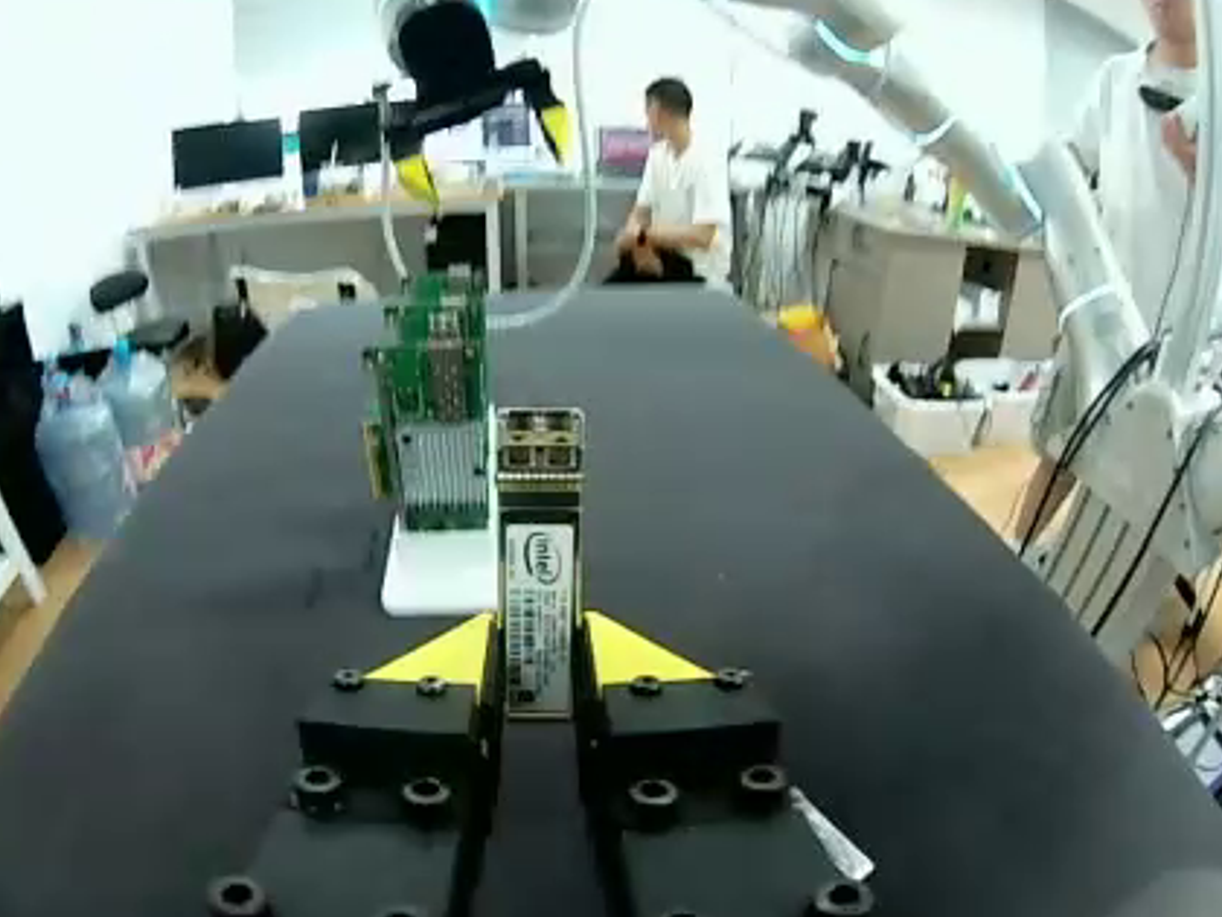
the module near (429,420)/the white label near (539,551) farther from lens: the module
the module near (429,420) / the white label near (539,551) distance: 8.9 inches
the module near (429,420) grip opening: 2.4 inches
